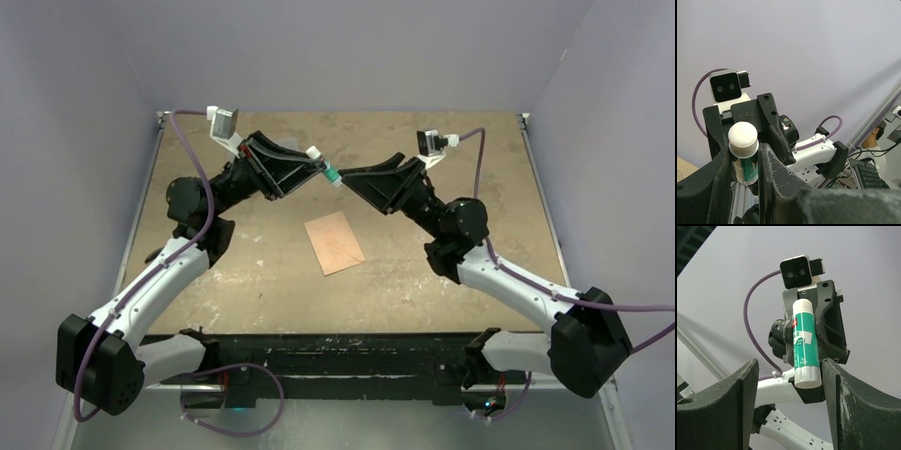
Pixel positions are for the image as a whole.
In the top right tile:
Camera-to-spot at (819, 148) range?
a: 746 mm b: 1731 mm c: 1136 mm d: 490 mm
d
Could you check which is nearer to the camera, the green-and-white glue stick @ (744, 156) or the spot at (896, 37)?
a: the green-and-white glue stick @ (744, 156) b: the spot at (896, 37)
a
i need the depth for the spot at (714, 65)
a: 436 mm b: 267 mm c: 164 mm d: 710 mm
d
Need depth of the spot at (817, 34) from the camera.
a: 507 mm b: 736 mm
b
What's farther from the viewpoint: the spot at (737, 14) or the spot at (810, 148)?
a: the spot at (737, 14) b: the spot at (810, 148)
a
